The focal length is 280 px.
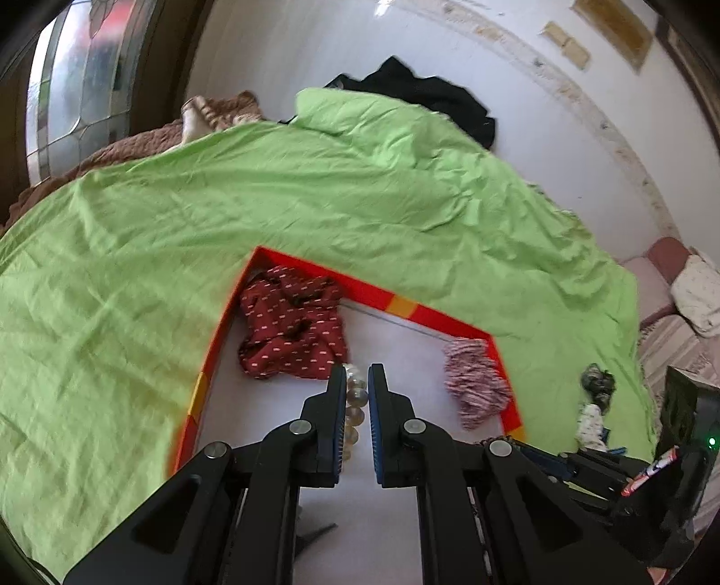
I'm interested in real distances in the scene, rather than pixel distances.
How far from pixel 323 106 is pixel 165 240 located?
1.420ft

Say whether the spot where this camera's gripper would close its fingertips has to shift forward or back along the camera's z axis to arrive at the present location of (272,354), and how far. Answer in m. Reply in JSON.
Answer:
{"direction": "forward", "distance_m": 0.026}

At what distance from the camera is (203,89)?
647 mm

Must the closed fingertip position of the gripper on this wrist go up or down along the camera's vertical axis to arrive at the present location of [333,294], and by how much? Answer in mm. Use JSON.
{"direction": "up", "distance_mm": 40}

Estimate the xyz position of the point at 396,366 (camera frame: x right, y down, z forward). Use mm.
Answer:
(32, 55, 227)

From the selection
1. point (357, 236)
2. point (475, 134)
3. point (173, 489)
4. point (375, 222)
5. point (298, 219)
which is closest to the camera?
point (173, 489)

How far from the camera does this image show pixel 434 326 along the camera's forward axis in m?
0.27

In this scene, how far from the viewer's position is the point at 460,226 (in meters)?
0.49

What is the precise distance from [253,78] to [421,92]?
1.863 feet

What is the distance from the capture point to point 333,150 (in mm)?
411

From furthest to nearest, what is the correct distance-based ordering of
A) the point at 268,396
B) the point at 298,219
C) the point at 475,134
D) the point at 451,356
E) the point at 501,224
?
the point at 475,134, the point at 501,224, the point at 298,219, the point at 451,356, the point at 268,396

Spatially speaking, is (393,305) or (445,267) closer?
(393,305)

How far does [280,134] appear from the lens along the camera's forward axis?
379 millimetres

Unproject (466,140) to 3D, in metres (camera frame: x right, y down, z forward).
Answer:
(0.233, -0.347, 0.493)

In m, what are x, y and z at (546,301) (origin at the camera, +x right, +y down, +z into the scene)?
(0.403, 0.001, 0.495)

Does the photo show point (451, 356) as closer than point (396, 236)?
Yes

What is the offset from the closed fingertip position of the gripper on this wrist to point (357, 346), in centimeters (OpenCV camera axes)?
(-0.1, 0.2, 9.1)

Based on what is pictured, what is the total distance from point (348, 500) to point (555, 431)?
0.990 ft

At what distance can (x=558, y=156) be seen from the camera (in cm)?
61.2

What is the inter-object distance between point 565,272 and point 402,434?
2.159ft

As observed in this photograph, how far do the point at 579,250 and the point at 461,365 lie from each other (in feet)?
1.82

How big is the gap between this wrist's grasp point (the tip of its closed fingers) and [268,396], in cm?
6.9

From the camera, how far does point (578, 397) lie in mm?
344

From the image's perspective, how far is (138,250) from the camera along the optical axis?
17.0 cm

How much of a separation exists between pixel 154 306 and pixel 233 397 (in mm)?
88

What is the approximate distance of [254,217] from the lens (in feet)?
0.92

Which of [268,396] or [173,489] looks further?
[268,396]
